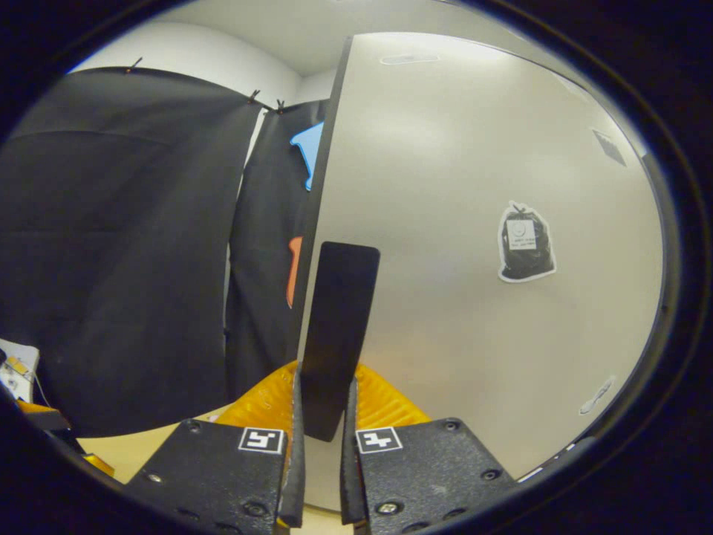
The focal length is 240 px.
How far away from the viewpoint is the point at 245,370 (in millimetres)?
821

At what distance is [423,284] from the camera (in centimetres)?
14.9

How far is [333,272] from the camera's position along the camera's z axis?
12.6 centimetres

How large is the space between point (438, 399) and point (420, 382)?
0.02 metres

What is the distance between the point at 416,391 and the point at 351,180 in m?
0.18

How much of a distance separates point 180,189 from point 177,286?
15.84 inches

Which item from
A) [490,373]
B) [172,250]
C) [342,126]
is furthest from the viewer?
[172,250]

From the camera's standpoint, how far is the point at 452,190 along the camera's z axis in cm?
14.6

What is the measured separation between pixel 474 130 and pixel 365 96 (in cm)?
10.1

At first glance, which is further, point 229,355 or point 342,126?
point 229,355

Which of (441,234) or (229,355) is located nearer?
(441,234)

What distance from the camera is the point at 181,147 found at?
2.079 feet

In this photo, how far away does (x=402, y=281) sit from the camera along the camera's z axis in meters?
0.15

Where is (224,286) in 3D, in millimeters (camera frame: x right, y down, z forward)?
(-524, 85, 850)

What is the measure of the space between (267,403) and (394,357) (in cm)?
9.1

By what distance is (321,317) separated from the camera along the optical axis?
0.12 m

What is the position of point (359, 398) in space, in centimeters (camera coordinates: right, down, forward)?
(0.4, 7.2, 10.1)

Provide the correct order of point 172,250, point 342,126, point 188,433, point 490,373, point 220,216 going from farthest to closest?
1. point 220,216
2. point 172,250
3. point 342,126
4. point 490,373
5. point 188,433

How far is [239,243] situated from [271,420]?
2.981ft

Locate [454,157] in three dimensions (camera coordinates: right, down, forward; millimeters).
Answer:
(73, -88, 146)

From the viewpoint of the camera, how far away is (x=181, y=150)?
0.64 m

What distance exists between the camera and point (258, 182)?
2.888 ft

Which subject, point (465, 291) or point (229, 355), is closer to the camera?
point (465, 291)
